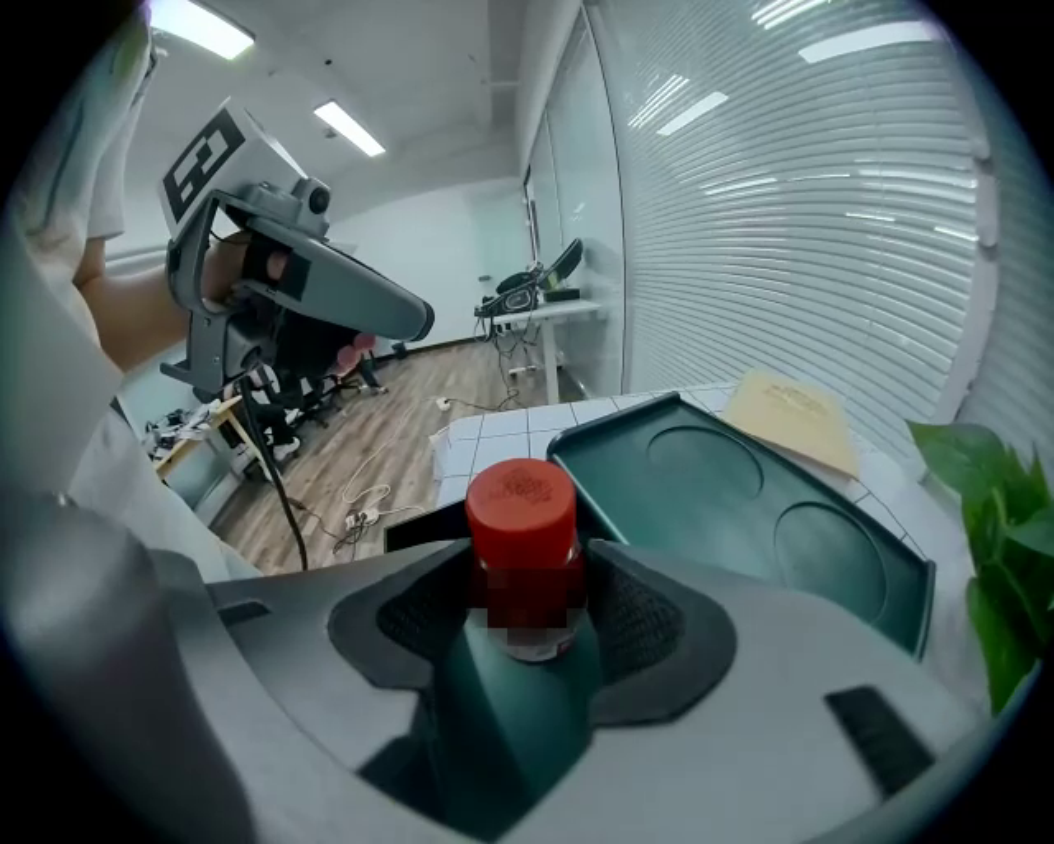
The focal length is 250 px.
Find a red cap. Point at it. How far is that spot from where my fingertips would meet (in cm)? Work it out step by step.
Where the fingertips would meet: pixel (514, 537), depth ≈ 10.7 cm
Red cap: pixel (521, 501), depth ≈ 6.4 cm
Ahead = object depth − fingertip depth = 6.4 − 10.7 = -4.3 cm
Right of the fingertips ≈ 0.5 cm
Down from the fingertips ≈ -3.1 cm
Straight-line distance = √(ahead² + right² + down²) = √((-4.3)² + 0.5² + (-3.1)²) = 5.3 cm
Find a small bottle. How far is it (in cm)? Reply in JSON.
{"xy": [529, 587], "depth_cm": 7.0}
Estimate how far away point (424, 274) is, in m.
3.491
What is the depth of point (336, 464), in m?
1.654
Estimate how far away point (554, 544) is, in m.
0.066
